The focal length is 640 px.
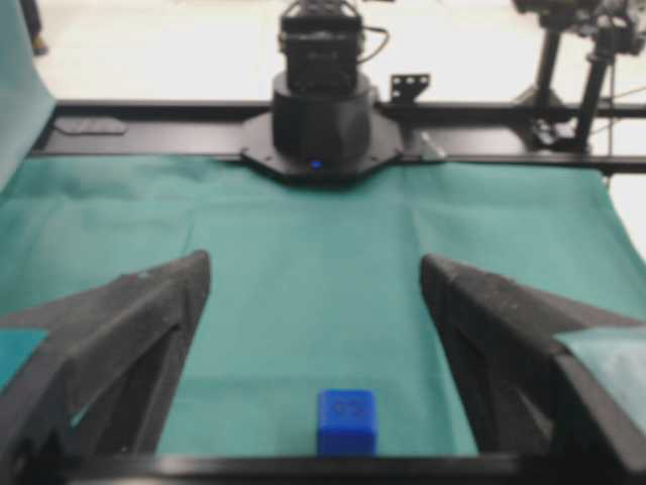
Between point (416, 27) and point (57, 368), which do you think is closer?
point (57, 368)

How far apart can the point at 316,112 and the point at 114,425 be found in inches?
23.93

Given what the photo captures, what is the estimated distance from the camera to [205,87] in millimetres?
2500

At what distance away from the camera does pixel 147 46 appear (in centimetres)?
287.6

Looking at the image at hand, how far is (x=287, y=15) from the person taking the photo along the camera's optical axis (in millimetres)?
723

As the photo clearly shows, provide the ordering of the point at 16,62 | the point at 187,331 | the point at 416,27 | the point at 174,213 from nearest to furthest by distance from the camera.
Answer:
the point at 187,331
the point at 174,213
the point at 16,62
the point at 416,27

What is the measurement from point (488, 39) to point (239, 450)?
2770 mm

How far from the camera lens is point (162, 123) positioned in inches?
34.16

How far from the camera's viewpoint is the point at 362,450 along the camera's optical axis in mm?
410

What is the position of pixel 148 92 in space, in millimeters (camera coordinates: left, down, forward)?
(624, -562, 2460)

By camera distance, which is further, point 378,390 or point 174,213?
point 174,213

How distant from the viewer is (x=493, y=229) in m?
0.657

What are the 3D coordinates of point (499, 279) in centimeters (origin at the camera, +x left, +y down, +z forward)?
(-3.9, 0.8, 13.5)

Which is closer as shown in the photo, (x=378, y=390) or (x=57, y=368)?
(x=57, y=368)

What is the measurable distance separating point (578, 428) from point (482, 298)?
0.126 ft

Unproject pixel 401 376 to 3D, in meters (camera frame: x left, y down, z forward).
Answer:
(-0.069, 0.105, 0.494)

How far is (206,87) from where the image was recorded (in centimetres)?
250.0

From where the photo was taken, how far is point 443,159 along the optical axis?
0.755m

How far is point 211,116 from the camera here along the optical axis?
88.4 centimetres

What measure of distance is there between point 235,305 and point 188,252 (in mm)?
95

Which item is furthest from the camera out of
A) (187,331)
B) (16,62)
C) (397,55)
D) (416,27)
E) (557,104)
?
(416,27)

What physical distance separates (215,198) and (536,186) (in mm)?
359

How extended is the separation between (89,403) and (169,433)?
0.376 meters
